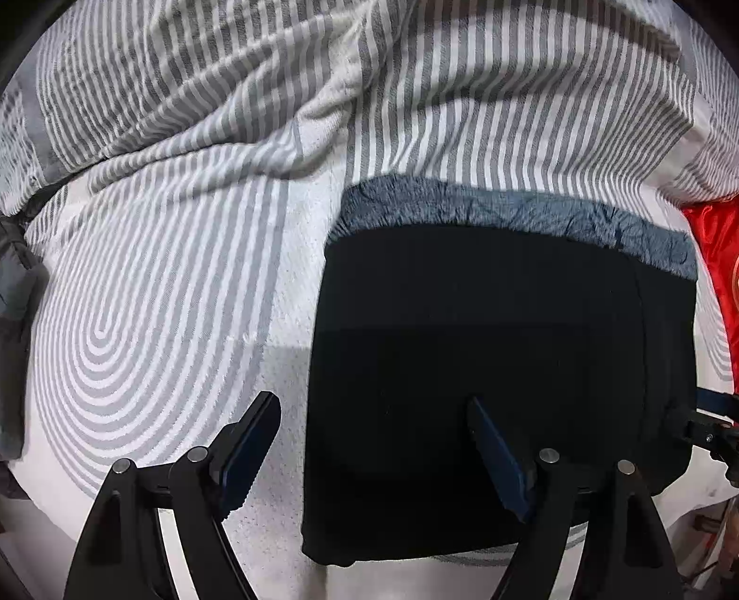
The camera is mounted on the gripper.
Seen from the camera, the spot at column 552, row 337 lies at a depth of 0.107 m.
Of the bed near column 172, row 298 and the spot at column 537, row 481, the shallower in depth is the spot at column 537, row 481.
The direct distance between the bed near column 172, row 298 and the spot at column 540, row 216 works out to 0.240 m.
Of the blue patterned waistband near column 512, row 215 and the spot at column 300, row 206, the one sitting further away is the spot at column 300, row 206.
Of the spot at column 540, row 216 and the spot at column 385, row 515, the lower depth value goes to the spot at column 385, row 515.
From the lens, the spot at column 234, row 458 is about 0.068 m away.
